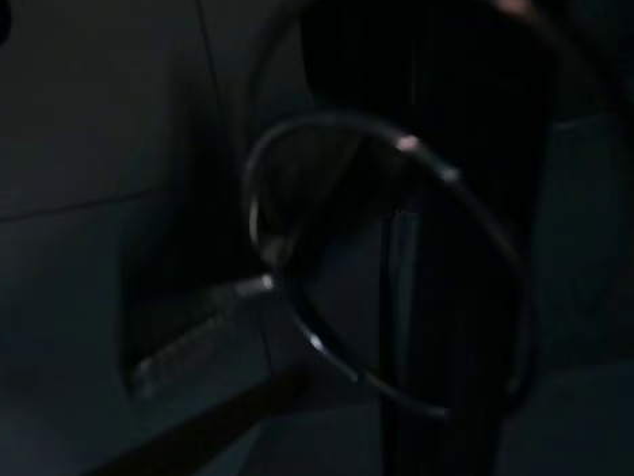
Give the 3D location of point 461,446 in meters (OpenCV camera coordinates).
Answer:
(0.025, 0.036, 0.091)

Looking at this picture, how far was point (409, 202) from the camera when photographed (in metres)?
0.106

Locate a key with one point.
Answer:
(195, 336)

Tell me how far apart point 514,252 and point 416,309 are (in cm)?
2.1

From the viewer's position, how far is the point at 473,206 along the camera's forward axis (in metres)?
0.096

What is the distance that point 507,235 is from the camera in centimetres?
9.6

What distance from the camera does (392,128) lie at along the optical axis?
0.295 feet

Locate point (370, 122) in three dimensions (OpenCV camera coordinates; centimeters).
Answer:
(0.9, -1.9, 9.2)

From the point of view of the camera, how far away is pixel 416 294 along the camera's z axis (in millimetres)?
101

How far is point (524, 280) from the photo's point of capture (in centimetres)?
10.9

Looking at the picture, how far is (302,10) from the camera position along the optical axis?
159 mm

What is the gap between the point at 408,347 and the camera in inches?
4.19
